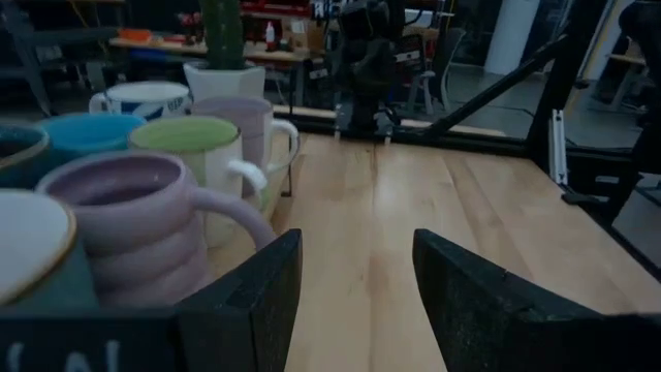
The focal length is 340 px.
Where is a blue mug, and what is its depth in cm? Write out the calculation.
Pixel: (152, 99)
Edge pixels: (90, 101), (191, 101)
Size in pixels = 191 − 90 = 101 px
Physical size ≈ 11.1 cm
Depth = focal length × physical size ÷ size in pixels = 340 × 11.1 ÷ 101 = 37.4 cm
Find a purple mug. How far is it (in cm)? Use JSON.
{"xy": [140, 176], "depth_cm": 23.0}
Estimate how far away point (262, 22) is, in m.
3.387
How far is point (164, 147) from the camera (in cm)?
28.8
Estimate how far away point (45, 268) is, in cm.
11.4
